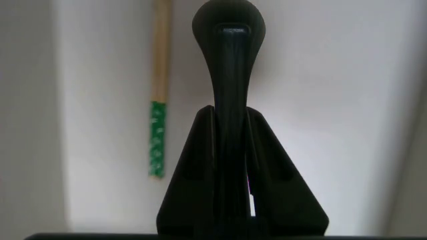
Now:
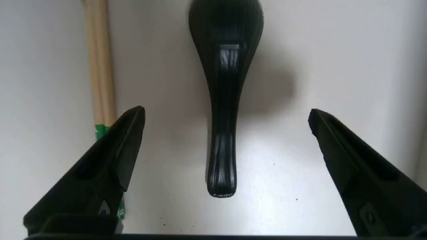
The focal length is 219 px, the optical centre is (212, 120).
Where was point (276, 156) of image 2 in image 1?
[291, 144]
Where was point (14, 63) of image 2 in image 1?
[97, 52]
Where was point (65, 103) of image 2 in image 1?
[129, 86]
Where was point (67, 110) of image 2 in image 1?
[130, 91]
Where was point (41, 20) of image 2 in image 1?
[121, 21]
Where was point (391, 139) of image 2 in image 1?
[390, 139]
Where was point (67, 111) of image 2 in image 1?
[130, 91]
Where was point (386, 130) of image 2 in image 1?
[387, 130]
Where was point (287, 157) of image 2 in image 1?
[301, 145]
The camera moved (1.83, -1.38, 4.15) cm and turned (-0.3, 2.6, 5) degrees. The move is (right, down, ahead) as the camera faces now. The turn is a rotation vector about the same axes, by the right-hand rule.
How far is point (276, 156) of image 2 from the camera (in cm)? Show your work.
Match in image 1: (291, 144)
Lens distortion: small
Corrected for the turn = (291, 144) rotated by (0.3, -2.6, -5) degrees = (282, 136)
Shift in y = 136 - 156 = -20 px
Pixels from centre = 136 - 120 = 16 px
Depth = (focal length * move down - pixels from centre * move ahead) / shift = (219 * (-1.38) - 16 * 4.15) / (-20) = (-302.22 - 66.4) / (-20) = -368.62 / (-20) = 18.4 cm
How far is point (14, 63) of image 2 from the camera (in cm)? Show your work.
Match in image 1: (97, 52)
Lens distortion: small
Corrected for the turn = (97, 52) rotated by (0.3, -2.6, -5) degrees = (78, 60)
Shift in x = 78 - 14 = 64 px
Pixels from centre = 78 - 212 = -134 px
Depth = (focal length * move right - pixels from centre * move ahead) / shift = (219 * 1.83 - (-134) * 4.15) / 64 = (400.77 - (-556.1)) / 64 = 956.87 / 64 = 15.0 cm
